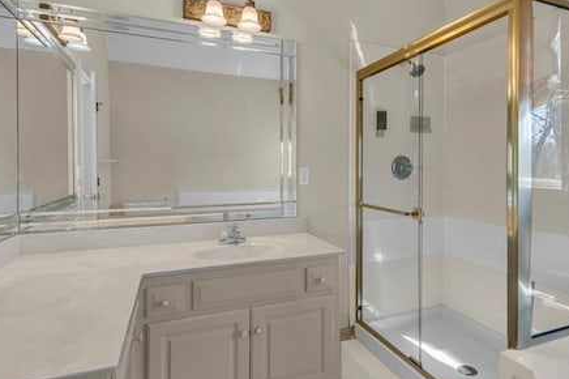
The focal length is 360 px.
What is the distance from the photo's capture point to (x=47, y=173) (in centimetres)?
182

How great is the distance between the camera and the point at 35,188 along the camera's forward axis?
5.86 feet

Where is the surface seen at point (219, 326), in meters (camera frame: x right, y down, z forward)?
(-0.27, 0.58, 1.60)

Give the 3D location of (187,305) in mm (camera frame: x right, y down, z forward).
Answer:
(-394, 474, 1550)

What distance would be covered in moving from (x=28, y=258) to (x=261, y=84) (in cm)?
146

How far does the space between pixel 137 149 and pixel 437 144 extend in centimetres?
189

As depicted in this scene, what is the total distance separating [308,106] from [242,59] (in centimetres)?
50

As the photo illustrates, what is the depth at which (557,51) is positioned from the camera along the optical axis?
4.84 ft

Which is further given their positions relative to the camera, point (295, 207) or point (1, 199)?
point (295, 207)

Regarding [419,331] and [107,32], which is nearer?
[107,32]

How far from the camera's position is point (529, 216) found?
128 centimetres

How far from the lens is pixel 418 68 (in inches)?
84.2

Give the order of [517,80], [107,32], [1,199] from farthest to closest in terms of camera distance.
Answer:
[107,32], [1,199], [517,80]

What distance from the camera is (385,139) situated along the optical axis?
2360mm

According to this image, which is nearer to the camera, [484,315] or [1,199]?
[1,199]

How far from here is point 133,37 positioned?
195cm

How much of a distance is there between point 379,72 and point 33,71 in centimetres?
187

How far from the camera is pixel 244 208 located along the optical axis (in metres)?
2.19

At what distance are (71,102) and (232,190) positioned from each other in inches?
36.5

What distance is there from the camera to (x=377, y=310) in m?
2.44

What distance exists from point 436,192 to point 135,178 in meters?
1.95

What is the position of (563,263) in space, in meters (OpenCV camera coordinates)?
(1.31, 0.35, 1.58)

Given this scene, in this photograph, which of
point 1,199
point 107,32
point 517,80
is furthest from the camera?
point 107,32
